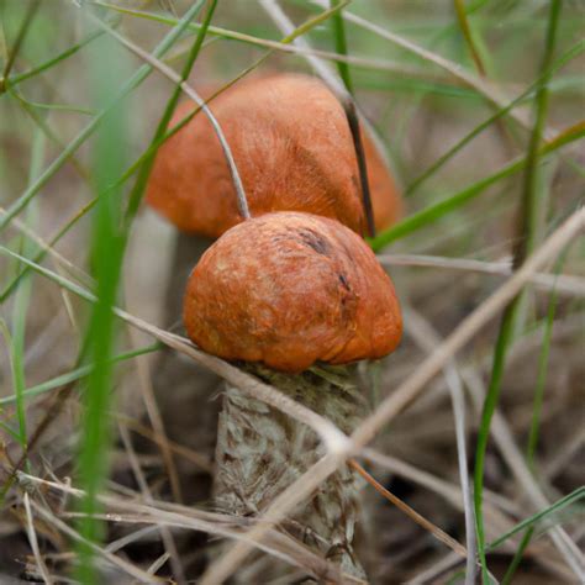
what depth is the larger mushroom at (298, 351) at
9.7 in

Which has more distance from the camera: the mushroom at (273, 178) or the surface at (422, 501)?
The surface at (422, 501)

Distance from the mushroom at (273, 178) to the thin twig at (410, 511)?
3.5 in

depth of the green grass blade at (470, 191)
10.4 in

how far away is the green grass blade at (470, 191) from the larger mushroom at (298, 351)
2.3 in

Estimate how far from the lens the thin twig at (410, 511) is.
9.9 in

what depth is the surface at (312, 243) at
9.8 in

